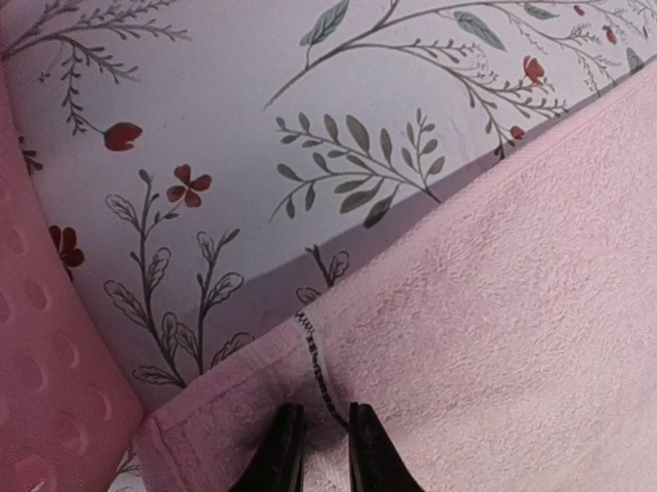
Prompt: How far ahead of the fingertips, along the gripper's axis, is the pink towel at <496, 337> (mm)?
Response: The pink towel at <496, 337> is 16 millimetres ahead.

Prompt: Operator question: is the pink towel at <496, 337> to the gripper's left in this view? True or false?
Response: false

